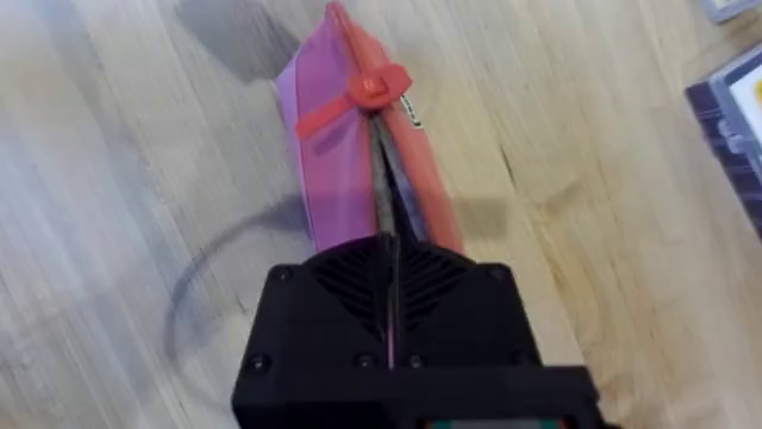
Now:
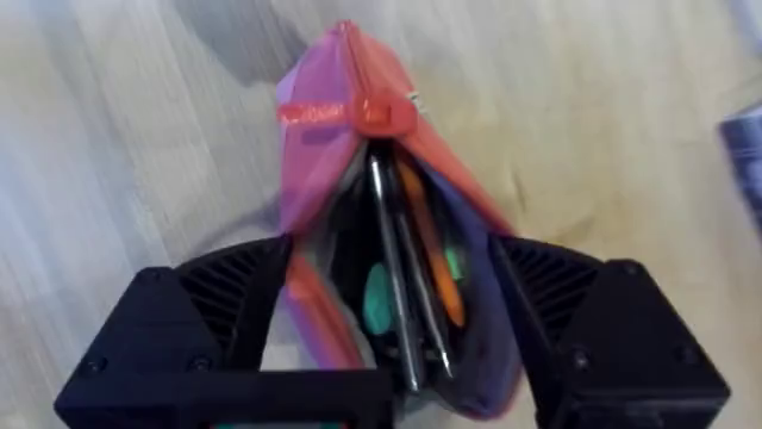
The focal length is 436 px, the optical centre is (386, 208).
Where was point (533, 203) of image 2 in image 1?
[520, 173]
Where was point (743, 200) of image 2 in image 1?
[716, 156]
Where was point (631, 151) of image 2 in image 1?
[606, 120]
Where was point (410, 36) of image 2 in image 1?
[393, 28]
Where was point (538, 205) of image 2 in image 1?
[525, 175]
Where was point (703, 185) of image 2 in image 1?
[676, 146]
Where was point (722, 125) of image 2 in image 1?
[687, 90]
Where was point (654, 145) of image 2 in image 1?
[627, 113]
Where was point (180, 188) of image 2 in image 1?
[192, 182]
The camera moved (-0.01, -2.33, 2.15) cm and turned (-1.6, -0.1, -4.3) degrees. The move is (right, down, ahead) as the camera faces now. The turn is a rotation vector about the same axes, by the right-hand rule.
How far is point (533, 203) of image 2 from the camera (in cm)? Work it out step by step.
In image 1: (520, 173)
Lens distortion: small
Without the rotation = (520, 173) rotated by (1.6, 0.1, 4.3) degrees = (524, 171)
Disparity in y = 171 − 203 = -32 px
Pixels from centre = 171 − 208 = -37 px
Depth = (focal length × move down − pixels from centre × move ahead) ÷ disparity = (436 × (-2.33) − (-37) × 2.15) ÷ (-32) = (-1015.88 − (-79.55)) ÷ (-32) = -936.33 ÷ (-32) = 29.3 cm
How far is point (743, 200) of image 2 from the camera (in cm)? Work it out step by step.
In image 1: (716, 156)
Lens distortion: small
Without the rotation = (716, 156) rotated by (1.6, 0.1, 4.3) degrees = (722, 169)
Disparity in y = 169 − 200 = -31 px
Pixels from centre = 169 − 208 = -39 px
Depth = (focal length × move down − pixels from centre × move ahead) ÷ disparity = (436 × (-2.33) − (-39) × 2.15) ÷ (-31) = (-1015.88 − (-83.85)) ÷ (-31) = -932.03 ÷ (-31) = 30.1 cm
